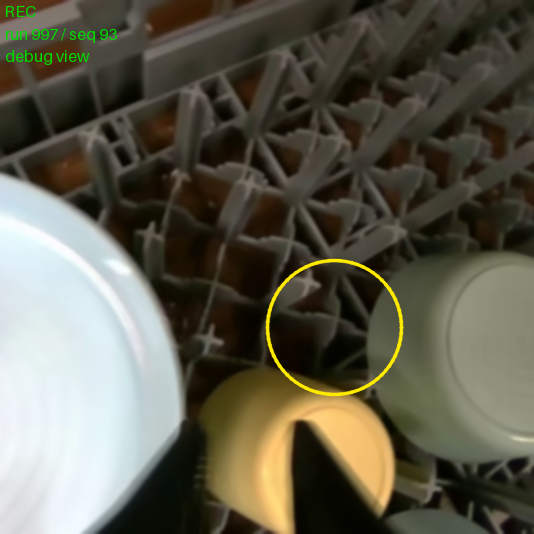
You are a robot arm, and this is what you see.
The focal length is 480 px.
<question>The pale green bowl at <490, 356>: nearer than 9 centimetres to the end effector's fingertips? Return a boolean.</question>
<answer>False</answer>
